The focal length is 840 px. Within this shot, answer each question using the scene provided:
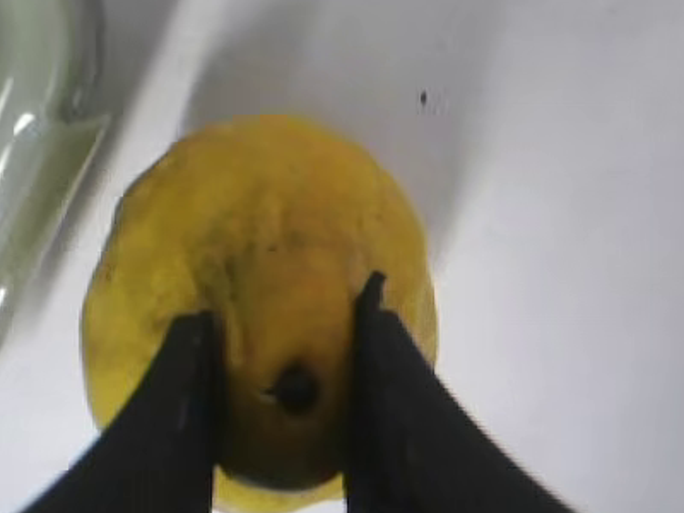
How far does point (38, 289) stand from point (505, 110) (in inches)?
4.97

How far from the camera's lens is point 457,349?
0.217m

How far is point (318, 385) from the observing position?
10.5 cm

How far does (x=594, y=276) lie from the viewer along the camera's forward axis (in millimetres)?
209

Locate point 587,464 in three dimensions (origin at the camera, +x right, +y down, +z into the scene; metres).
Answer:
(0.062, 0.053, 0.225)

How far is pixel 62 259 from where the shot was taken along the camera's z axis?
214mm

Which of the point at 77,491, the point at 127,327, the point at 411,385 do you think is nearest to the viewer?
the point at 77,491

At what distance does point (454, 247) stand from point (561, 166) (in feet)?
0.104

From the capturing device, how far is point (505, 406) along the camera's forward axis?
221 millimetres

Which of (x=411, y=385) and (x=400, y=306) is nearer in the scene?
(x=411, y=385)

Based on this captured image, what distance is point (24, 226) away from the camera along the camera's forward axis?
15.4cm

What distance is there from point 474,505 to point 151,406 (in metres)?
0.035

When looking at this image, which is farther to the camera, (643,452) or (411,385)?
(643,452)

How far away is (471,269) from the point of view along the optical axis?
8.26 inches

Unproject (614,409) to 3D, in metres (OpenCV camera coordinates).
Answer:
(0.068, 0.038, 0.220)

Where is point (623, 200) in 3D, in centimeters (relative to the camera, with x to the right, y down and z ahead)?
(6.6, -1.3, 20.3)

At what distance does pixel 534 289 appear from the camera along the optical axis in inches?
8.30

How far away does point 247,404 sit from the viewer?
10.3 cm

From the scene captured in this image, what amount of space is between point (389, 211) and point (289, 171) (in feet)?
0.066

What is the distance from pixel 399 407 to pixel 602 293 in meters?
0.132

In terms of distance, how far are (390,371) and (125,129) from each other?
127 millimetres

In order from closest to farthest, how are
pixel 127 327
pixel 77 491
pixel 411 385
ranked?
pixel 77 491, pixel 411 385, pixel 127 327

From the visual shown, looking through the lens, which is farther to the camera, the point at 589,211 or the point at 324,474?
the point at 589,211
